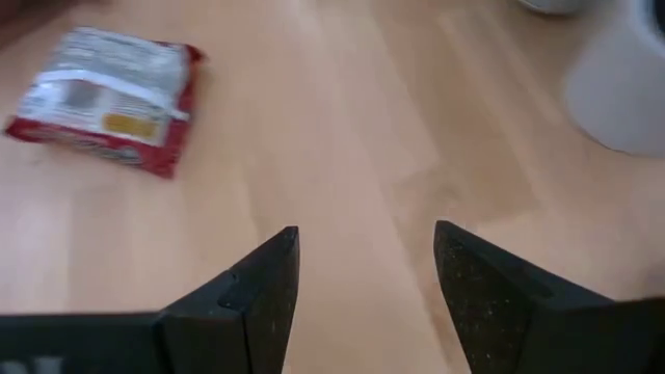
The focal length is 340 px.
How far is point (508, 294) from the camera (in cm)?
6.7
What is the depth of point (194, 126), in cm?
27.6
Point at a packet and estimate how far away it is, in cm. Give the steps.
Position in the image: (104, 99)
Opposite edges: (36, 74), (190, 115)
Apparent size = √((190 − 36)² + (115 − 74)²) = 159 px
Physical size ≈ 12.1 cm
Distance = focal length × physical size / apparent size = 340 × 12.1 / 159 = 25.9 cm
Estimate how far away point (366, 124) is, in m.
0.256
